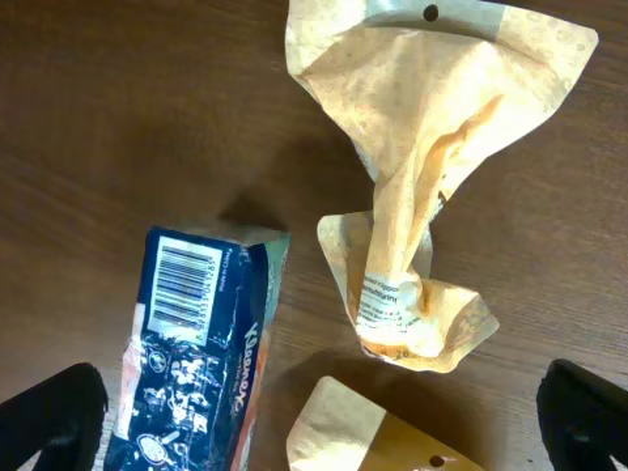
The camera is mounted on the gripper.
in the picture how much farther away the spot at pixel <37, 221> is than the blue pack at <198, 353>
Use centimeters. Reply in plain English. The distance from the camera to the spot at pixel <37, 221> exceeds that to the blue pack at <198, 353> by 9.6 cm.
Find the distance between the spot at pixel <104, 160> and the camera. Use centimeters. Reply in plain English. Looking through the camera, the spot at pixel <104, 160> is about 28.2 cm away.
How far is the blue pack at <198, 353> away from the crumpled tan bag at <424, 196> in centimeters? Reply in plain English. The Euclidean distance from the blue pack at <198, 353> to the crumpled tan bag at <424, 196> measures 12.7 cm.
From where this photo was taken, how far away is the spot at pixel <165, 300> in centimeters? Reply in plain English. The spot at pixel <165, 300> sits 19.9 cm from the camera.
